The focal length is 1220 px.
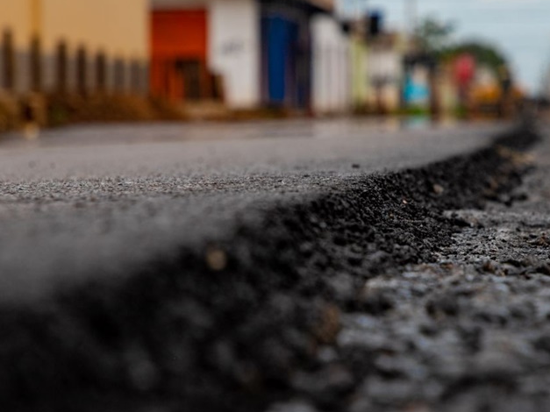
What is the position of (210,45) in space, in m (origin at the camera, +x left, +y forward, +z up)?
(1.95, 37.63, 4.93)

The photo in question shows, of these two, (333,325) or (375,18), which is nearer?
(333,325)

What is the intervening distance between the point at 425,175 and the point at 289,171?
77cm

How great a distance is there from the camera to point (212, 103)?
2988cm

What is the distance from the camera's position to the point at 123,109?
23153 millimetres

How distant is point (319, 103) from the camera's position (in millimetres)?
47695

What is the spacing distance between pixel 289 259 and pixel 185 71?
29.8 meters

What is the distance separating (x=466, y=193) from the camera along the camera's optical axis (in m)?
6.15

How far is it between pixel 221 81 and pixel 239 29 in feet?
19.9

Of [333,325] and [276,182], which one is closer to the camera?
[333,325]

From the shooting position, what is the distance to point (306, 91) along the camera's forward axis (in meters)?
44.9

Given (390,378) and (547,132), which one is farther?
(547,132)

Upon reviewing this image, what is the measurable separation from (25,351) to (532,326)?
1.23 m

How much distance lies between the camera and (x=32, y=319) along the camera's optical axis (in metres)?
1.90

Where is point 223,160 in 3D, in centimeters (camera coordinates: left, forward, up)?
(29, 683, 25)

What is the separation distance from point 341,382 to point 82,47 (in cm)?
2218

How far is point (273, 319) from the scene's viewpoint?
8.09 feet

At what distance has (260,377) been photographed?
2.19 m

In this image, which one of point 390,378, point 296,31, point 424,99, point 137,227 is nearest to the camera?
point 390,378

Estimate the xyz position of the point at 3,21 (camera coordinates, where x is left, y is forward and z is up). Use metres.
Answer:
(4.35, 19.98, 2.97)

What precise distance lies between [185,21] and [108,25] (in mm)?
11845

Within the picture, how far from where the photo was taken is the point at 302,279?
2835mm

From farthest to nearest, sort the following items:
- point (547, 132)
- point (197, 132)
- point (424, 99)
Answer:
point (424, 99) > point (547, 132) > point (197, 132)
